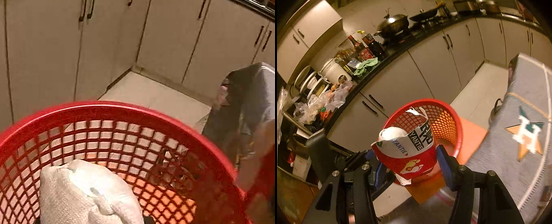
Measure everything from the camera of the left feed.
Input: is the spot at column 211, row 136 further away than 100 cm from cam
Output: no
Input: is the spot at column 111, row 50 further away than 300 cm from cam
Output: no
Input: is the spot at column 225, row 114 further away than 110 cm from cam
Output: no
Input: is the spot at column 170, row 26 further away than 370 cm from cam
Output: no
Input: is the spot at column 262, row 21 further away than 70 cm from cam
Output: yes
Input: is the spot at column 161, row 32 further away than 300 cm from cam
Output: no
